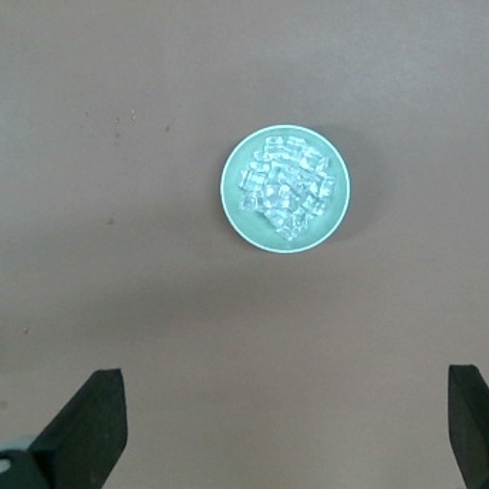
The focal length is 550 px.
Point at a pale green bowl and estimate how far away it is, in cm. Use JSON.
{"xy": [252, 225], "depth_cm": 59.8}
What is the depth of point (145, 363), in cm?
64.3
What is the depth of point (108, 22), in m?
0.60
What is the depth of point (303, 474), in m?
0.66
